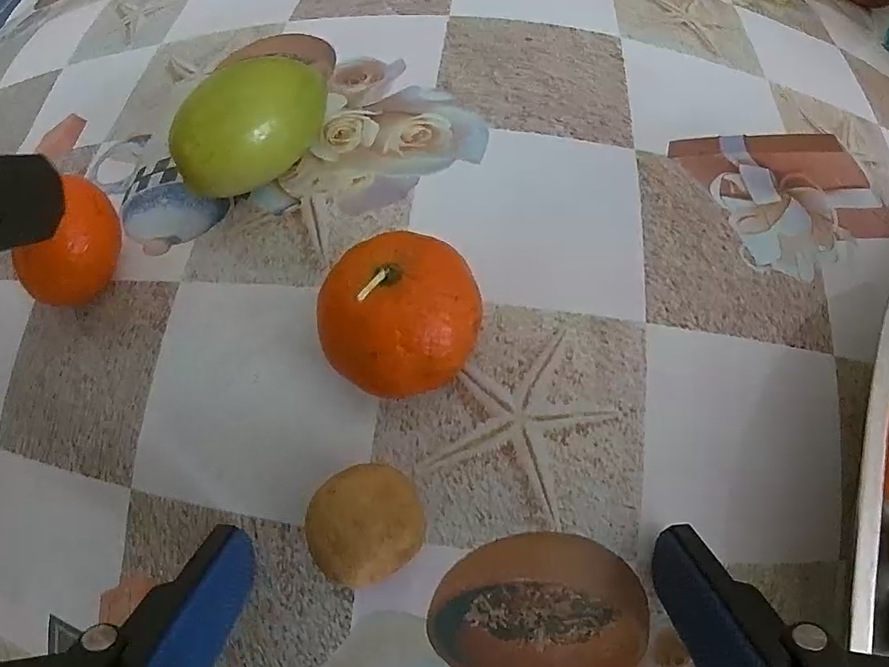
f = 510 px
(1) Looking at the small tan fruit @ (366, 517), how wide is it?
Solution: 2.5 centimetres
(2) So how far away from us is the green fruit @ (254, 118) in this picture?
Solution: 11.6 centimetres
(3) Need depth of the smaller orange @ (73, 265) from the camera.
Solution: 11.3 centimetres
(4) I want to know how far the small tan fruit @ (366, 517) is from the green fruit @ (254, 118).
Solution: 10.5 centimetres
